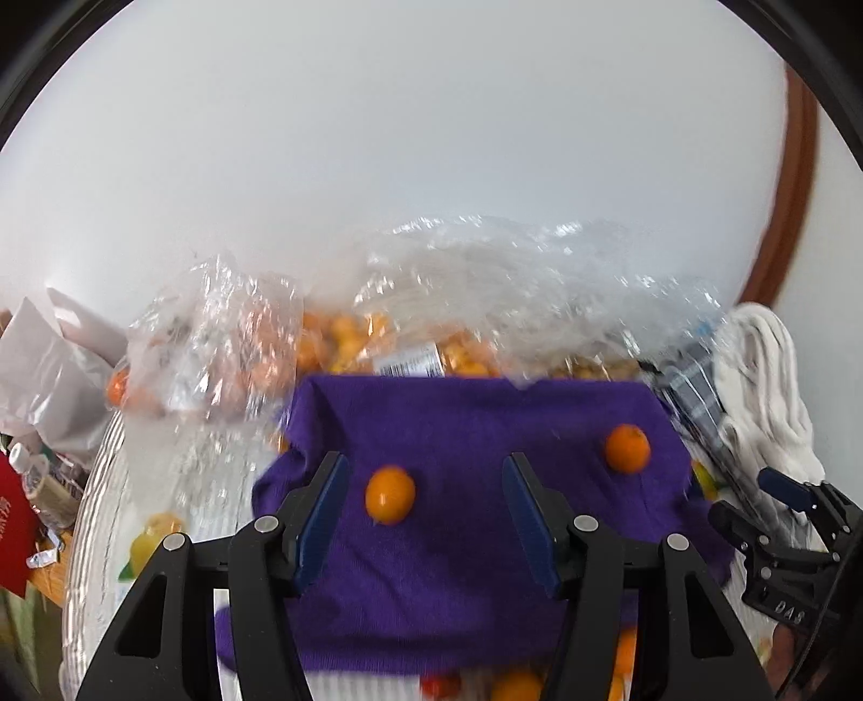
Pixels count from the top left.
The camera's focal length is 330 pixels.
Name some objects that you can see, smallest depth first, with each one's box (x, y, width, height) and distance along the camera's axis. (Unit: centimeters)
1. purple cloth: [252, 376, 479, 299], 17.7 cm
2. orange fruit: [365, 465, 51, 60], 19.5 cm
3. clear plastic bag: [121, 256, 181, 167], 22.6 cm
4. orange fruit: [605, 424, 46, 51], 23.1 cm
5. orange fruit: [297, 330, 31, 43], 26.2 cm
6. orange fruit: [364, 312, 28, 25], 26.8 cm
7. orange fruit: [338, 335, 30, 28], 26.9 cm
8. orange fruit: [302, 311, 26, 21], 27.3 cm
9. orange fruit: [330, 314, 32, 29], 27.7 cm
10. orange fruit: [456, 362, 34, 16], 28.0 cm
11. clear plastic bag: [304, 216, 418, 166], 29.1 cm
12. plaid cloth: [654, 340, 156, 207], 29.1 cm

